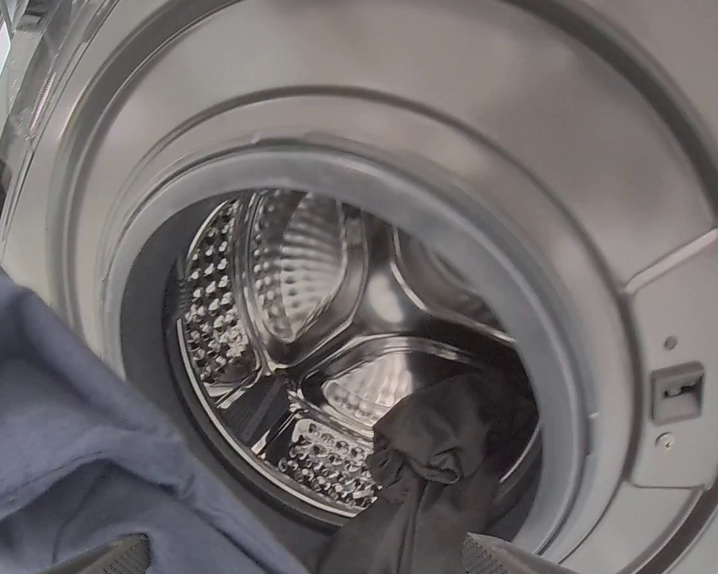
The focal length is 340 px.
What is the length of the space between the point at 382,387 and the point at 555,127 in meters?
0.425

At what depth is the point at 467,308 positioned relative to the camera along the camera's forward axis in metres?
0.404

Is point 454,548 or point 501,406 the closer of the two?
point 454,548

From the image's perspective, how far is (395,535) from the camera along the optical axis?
0.211m

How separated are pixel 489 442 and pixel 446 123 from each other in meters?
0.244

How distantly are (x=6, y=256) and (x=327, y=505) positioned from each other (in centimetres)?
42.1

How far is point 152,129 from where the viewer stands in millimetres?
150

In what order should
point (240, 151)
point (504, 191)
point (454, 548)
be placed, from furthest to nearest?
point (454, 548)
point (240, 151)
point (504, 191)

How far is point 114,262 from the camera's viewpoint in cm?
17.8

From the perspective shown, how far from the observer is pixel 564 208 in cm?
10.7

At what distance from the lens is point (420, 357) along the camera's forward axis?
0.440 m

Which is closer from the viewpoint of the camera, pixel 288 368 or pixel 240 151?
pixel 240 151

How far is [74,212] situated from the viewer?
0.607 feet

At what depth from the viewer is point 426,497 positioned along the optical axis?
24.2 centimetres

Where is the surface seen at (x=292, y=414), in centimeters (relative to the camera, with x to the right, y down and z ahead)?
(-10.6, 20.7, 52.0)

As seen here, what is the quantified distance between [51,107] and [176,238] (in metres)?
0.122

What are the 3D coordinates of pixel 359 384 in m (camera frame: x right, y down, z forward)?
(0.004, 0.142, 0.489)

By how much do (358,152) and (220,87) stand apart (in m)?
0.071

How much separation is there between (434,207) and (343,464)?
1.489ft

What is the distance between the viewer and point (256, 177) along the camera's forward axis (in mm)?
131

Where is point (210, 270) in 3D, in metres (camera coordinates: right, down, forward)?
(-0.211, -0.029, 0.466)

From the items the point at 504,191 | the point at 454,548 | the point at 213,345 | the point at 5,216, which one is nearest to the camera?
the point at 504,191
